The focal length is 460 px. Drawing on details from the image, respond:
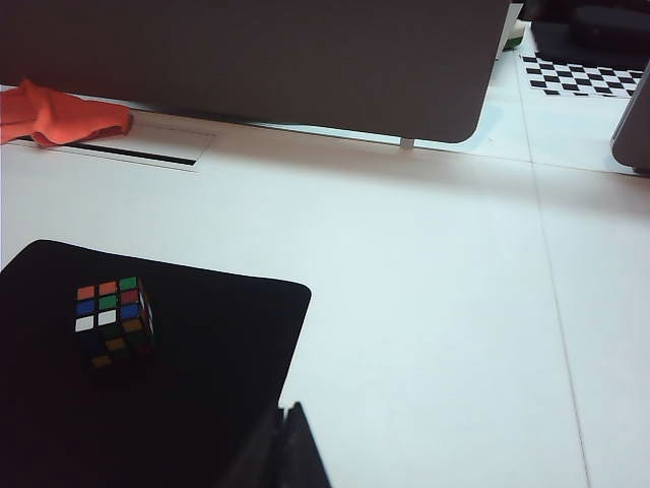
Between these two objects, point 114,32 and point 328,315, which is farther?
point 114,32

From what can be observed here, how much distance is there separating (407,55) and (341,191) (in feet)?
0.692

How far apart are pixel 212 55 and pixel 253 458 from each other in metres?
0.737

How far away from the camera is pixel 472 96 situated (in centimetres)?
67.4

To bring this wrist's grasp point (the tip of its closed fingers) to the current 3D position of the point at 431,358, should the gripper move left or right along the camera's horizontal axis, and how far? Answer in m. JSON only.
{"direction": "right", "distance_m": 0.111}

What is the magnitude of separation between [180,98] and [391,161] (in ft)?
1.232

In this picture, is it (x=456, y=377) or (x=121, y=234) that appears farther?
(x=121, y=234)

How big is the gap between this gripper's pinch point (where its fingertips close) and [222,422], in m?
0.351

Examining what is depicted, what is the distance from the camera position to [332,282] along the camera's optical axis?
546 millimetres

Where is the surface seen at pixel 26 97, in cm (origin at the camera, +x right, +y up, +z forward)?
(-52.5, 25.1, 80.0)

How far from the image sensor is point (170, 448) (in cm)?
39.4

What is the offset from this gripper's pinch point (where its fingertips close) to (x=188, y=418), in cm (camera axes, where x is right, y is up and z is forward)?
(-11.8, -12.0, 31.9)

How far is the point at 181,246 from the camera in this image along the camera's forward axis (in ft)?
1.916

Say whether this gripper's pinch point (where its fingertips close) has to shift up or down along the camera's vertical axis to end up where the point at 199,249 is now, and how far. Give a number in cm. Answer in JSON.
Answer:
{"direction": "up", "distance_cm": 2.8}

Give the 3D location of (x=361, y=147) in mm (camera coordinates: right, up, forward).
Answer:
(50, 157, 768)

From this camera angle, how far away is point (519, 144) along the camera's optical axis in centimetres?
78.5

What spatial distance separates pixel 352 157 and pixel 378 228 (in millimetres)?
176

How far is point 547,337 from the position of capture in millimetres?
495

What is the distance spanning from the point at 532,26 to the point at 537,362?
103.3 cm

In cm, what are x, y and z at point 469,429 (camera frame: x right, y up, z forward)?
(12.4, -16.7, 41.6)

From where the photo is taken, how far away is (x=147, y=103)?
814mm

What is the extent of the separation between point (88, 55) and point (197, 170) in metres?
0.288

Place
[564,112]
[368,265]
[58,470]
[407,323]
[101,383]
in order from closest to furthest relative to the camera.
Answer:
1. [58,470]
2. [101,383]
3. [407,323]
4. [368,265]
5. [564,112]

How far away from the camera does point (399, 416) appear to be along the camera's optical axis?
424 mm

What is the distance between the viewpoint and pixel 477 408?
16.99 inches

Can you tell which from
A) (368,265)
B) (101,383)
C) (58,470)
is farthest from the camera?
(368,265)
